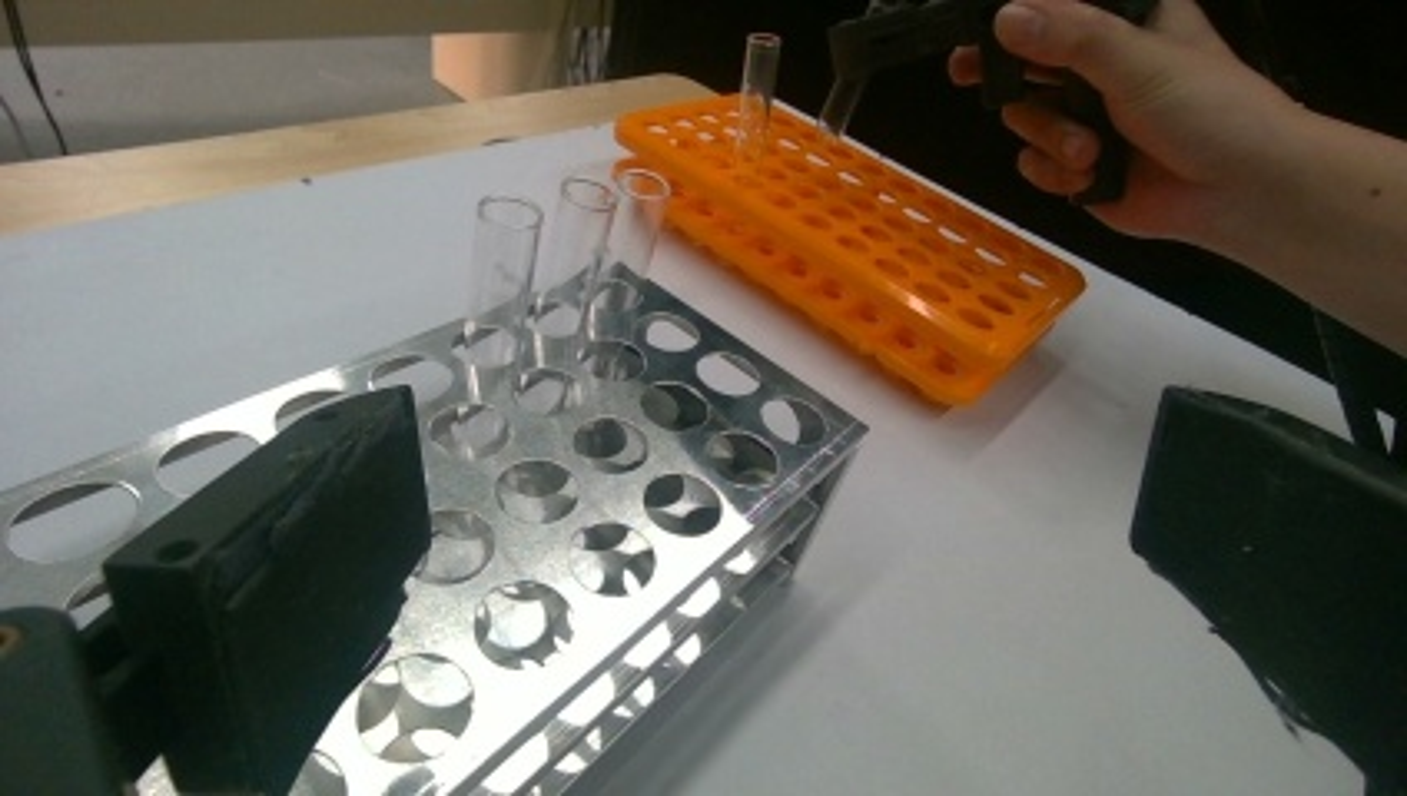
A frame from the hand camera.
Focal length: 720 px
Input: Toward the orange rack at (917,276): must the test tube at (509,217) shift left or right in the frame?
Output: right
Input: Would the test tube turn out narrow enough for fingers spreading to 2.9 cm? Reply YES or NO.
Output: YES.
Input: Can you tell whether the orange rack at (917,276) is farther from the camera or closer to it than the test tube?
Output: farther
